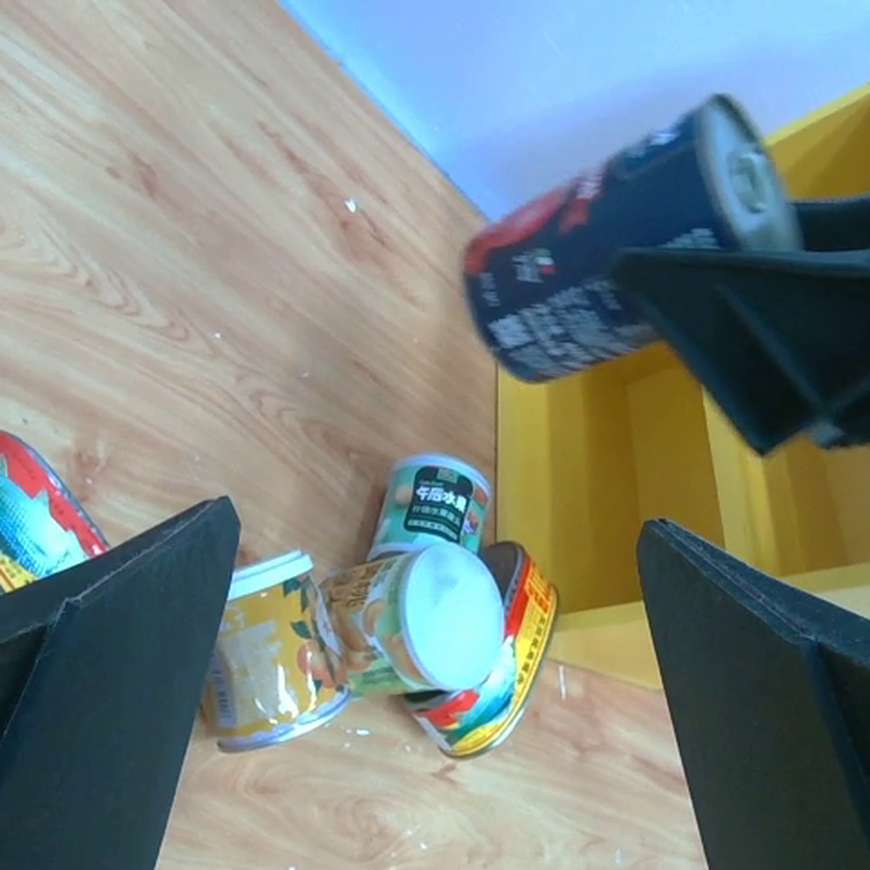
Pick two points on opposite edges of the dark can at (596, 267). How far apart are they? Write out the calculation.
Real size ≈ 12.2 cm
Edge pixels: (481, 334), (773, 166)
Size in the image = √((773 - 481)² + (334 - 166)²) = 337 px
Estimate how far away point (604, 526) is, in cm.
67.4
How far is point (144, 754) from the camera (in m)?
0.104
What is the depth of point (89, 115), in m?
0.386
